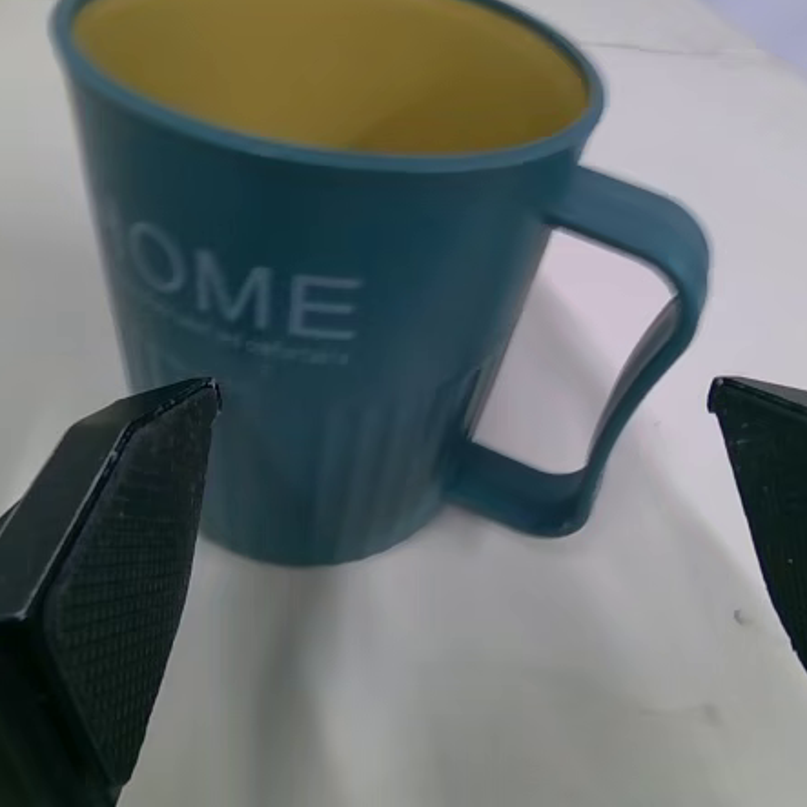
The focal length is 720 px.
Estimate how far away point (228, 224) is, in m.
0.088
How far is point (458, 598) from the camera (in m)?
0.145
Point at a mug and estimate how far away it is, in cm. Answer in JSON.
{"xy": [294, 159], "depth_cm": 8.1}
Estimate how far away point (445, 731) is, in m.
0.126
